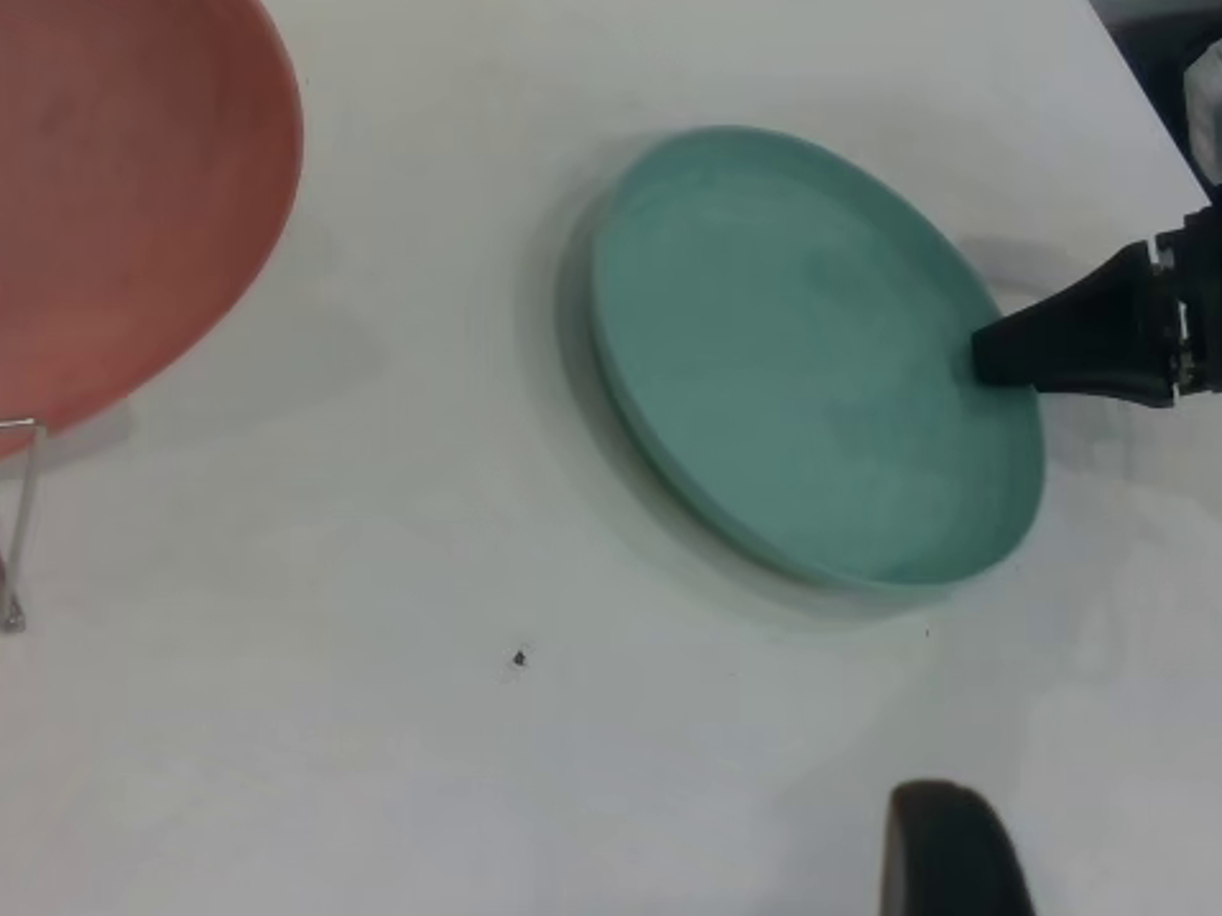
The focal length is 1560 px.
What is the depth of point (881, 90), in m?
0.69
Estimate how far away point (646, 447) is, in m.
0.51
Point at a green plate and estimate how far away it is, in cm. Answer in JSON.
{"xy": [784, 315], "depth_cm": 58.3}
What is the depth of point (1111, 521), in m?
0.63
